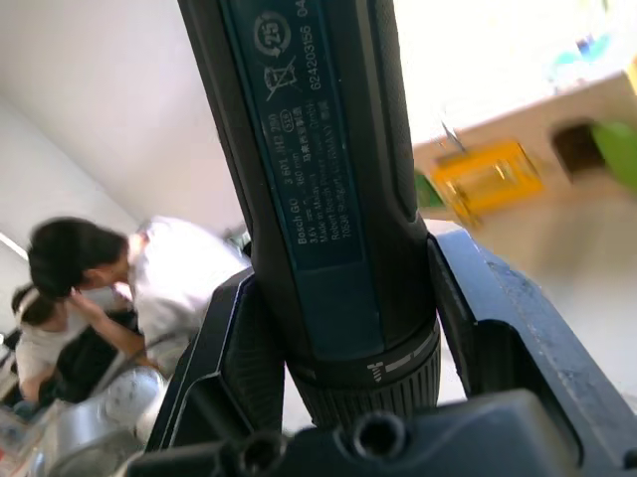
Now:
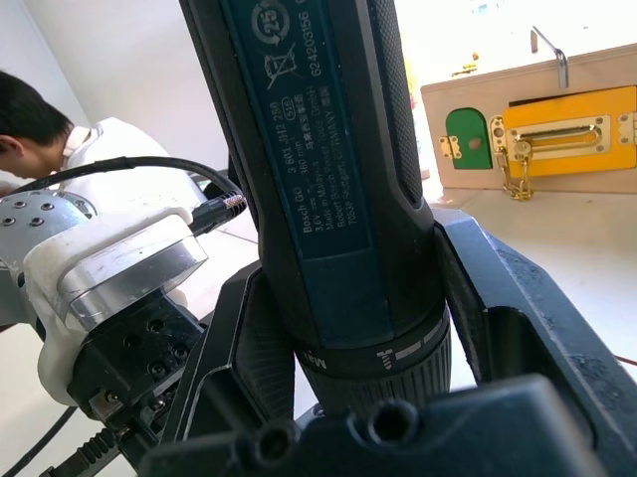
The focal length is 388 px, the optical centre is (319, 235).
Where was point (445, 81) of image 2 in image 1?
hidden
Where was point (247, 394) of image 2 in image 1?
on the gripper
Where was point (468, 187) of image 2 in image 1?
hidden
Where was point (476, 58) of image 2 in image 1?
hidden
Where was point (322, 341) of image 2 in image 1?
on the gripper
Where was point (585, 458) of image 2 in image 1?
on the gripper
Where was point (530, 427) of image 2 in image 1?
on the gripper
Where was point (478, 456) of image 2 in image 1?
on the gripper
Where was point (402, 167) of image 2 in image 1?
on the gripper
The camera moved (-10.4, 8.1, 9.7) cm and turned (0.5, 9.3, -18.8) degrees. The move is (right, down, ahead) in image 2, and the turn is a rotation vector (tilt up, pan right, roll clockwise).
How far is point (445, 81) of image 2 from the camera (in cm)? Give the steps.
Same point in image 1: hidden, so can't triangulate
Depth ≈ 38.4 cm
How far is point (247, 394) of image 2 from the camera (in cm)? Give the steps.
Same point in image 1: it moves with the camera, so can't triangulate
Depth ≈ 6.3 cm
